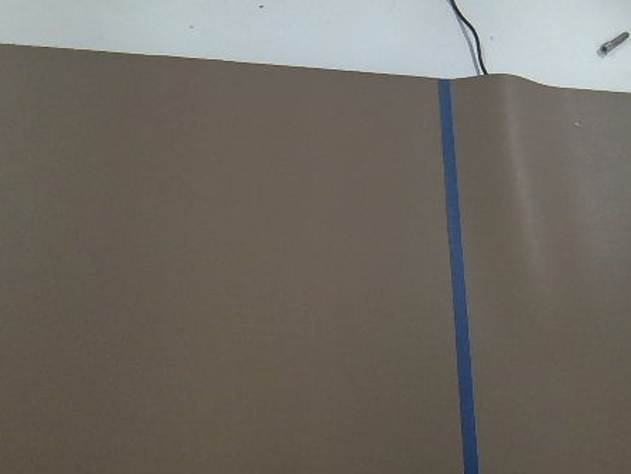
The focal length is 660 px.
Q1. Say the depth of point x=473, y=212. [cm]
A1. about 51.7 cm

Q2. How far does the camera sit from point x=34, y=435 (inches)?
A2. about 16.5 in

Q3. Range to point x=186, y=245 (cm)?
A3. about 48.4 cm

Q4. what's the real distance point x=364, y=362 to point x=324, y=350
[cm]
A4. about 2.9 cm

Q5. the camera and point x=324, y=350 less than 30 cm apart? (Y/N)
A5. N

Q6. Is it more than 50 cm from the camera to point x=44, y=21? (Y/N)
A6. Y

